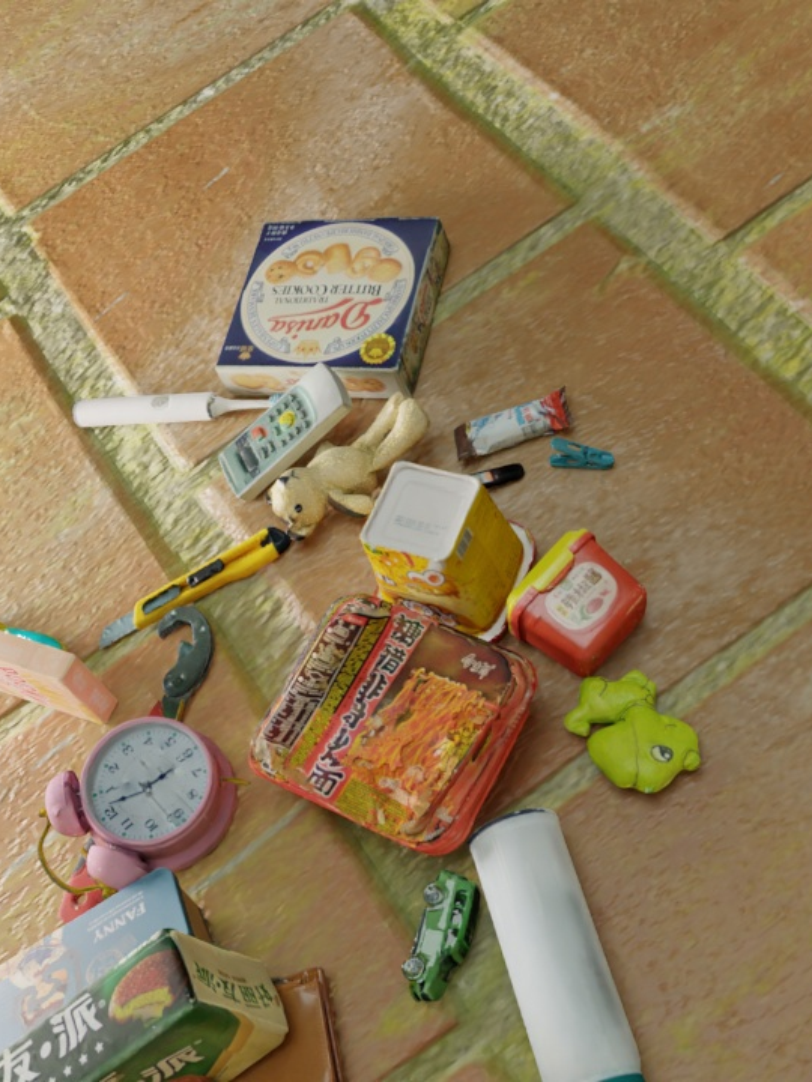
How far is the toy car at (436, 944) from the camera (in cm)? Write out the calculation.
Edge pixels: (459, 873), (422, 1002)
Real size ~ 9.3 cm
Size in pixels = sqrt((459 - 422)**2 + (1002 - 873)**2) = 134 px
Focal length ~ 1380 px
Depth = focal length * real size / size in pixels = 1380 * 9.3 / 134 = 95.8 cm
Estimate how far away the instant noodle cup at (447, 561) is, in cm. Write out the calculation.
Edge pixels: (371, 508), (527, 572)
Real size ~ 13.0 cm
Size in pixels = sqrt((527 - 371)**2 + (572 - 508)**2) = 169 px
Depth = focal length * real size / size in pixels = 1380 * 13.0 / 169 = 106.2 cm
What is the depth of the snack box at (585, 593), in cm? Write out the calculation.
Edge pixels: (605, 549), (520, 640)
Real size ~ 9.4 cm
Size in pixels = sqrt((605 - 520)**2 + (640 - 549)**2) = 125 px
Depth = focal length * real size / size in pixels = 1380 * 9.4 / 125 = 103.8 cm
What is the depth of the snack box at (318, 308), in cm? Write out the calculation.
Edge pixels: (232, 312), (436, 312)
Real size ~ 18.9 cm
Size in pixels = 436 - 232 = 204 px
Depth = focal length * real size / size in pixels = 1380 * 18.9 / 204 = 127.9 cm
